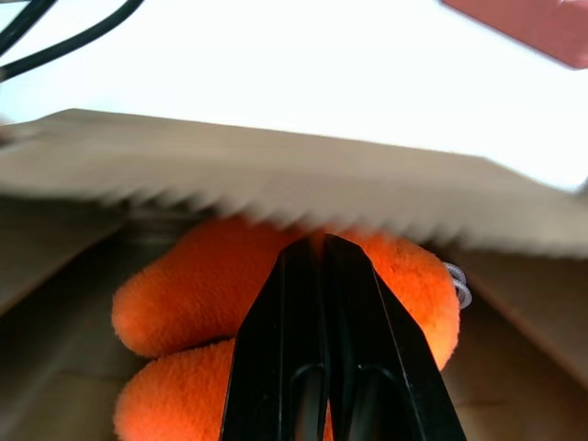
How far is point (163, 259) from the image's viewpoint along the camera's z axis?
0.367 feet

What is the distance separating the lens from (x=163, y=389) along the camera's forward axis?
0.09 meters

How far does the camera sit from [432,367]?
6.0cm

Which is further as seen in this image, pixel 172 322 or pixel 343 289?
pixel 172 322

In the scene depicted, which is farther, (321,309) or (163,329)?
(163,329)

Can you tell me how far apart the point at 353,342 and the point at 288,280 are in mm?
20

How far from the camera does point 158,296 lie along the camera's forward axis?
3.97 inches

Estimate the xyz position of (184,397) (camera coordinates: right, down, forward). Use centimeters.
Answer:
(-2.4, 4.2, 8.4)

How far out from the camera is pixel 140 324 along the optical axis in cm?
9.9

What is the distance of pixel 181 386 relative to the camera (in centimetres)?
8.5

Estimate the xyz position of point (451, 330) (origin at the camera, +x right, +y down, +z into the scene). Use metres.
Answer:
(0.046, 0.031, 0.101)

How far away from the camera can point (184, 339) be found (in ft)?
0.32

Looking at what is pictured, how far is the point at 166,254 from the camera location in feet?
0.37

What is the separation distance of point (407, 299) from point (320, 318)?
0.04 metres

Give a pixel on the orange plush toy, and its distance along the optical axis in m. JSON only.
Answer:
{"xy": [183, 285], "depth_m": 0.102}
